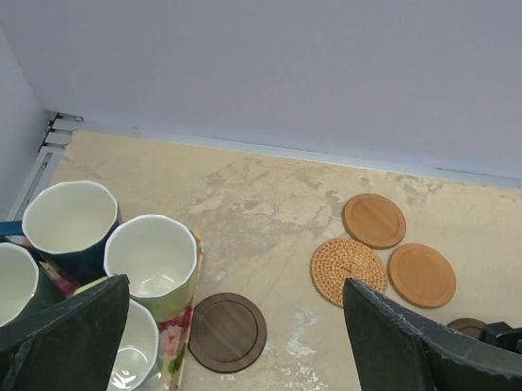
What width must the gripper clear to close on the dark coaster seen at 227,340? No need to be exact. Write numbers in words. eighty-two millimetres
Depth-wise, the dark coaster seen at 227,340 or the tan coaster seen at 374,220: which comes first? the dark coaster
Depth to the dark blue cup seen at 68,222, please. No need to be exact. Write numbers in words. three hundred sixty-nine millimetres
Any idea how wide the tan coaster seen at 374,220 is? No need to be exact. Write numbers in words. ninety millimetres
